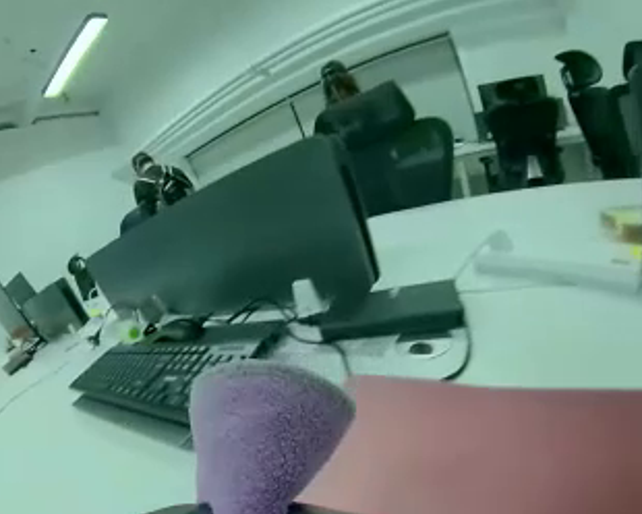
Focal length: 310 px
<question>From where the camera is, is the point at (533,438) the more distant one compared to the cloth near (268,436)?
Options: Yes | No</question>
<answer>Yes</answer>
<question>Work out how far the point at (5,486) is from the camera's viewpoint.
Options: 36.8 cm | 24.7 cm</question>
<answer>24.7 cm</answer>
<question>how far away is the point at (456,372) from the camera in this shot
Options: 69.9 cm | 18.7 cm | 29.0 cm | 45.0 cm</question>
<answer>29.0 cm</answer>
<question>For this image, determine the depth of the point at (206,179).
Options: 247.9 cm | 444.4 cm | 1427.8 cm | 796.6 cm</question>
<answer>444.4 cm</answer>
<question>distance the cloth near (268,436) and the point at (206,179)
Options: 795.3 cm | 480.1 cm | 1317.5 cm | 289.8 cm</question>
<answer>480.1 cm</answer>
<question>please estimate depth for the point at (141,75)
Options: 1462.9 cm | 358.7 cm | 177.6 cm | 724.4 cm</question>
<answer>358.7 cm</answer>
